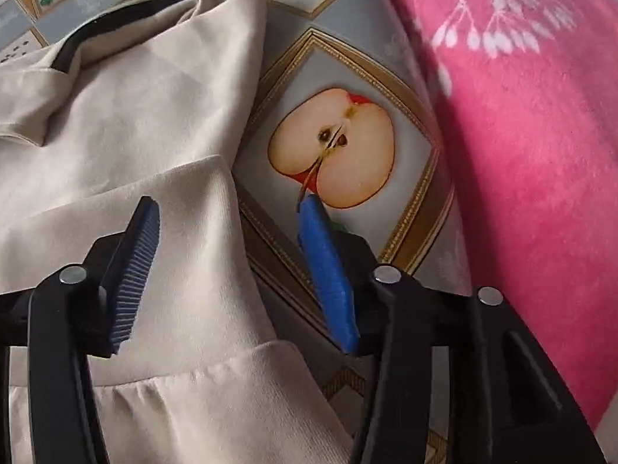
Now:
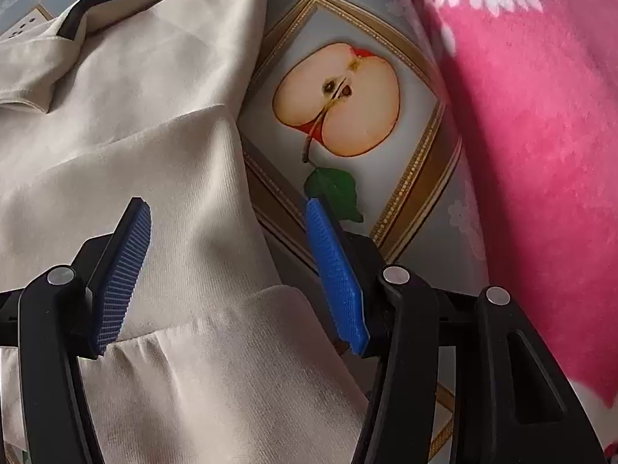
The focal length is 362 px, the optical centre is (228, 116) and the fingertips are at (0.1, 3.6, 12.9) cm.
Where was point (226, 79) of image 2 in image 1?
[222, 127]
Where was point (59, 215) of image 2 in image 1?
[55, 258]
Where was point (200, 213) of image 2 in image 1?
[197, 266]
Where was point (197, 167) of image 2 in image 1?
[193, 219]
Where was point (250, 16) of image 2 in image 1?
[246, 58]
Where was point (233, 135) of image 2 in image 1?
[229, 187]
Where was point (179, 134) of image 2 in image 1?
[175, 186]
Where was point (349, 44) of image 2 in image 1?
[345, 90]
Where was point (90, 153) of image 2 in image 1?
[86, 199]
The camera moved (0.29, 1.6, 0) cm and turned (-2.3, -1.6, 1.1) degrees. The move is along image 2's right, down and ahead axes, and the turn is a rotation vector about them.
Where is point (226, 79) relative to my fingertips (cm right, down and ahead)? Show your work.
Same point in image 1: (222, 127)
Lens distortion: small
Without the rotation = (222, 127) rotated by (2.3, 1.6, -1.1) degrees = (232, 112)
Parallax in y = 112 − 79 = 33 px
Pixels from centre = 112 − 116 = -4 px
Depth = (focal length × move down − pixels from centre × move ahead) ÷ parallax = (362 × 1.6 − (-4) × 0) ÷ 33 = (579.2 − 0) ÷ 33 = 579.2 ÷ 33 = 17.6 cm
Right of the camera = (x − centre x) × depth ÷ focal length = (226 − 228) × 17.6 ÷ 362 = -0.1 cm
Down from the camera = (y − centre y) × depth ÷ focal length = (79 − 116) × 17.6 ÷ 362 = -1.8 cm
From the fingertips = (right, down, depth) − fingertips = (-0.1, -1.8, 17.6) − (0.1, 3.6, 12.9) = (-0.2, -5.4, 4.7) cm
If I closed now, would that point be between the fingertips? no
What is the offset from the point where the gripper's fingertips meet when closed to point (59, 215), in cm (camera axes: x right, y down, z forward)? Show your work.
Same point in image 1: (55, 258)
Lens distortion: too large to triangulate
Depth by eye ≈ 14.6 cm
Right of the camera ≈ -7.6 cm
Down from the camera ≈ 4.5 cm
From the fingertips = (right, down, depth) − fingertips = (-7.6, 4.5, 14.6) − (0.1, 3.6, 12.9) = (-7.7, 0.9, 1.7) cm
If I closed now, would that point be between the fingertips? no
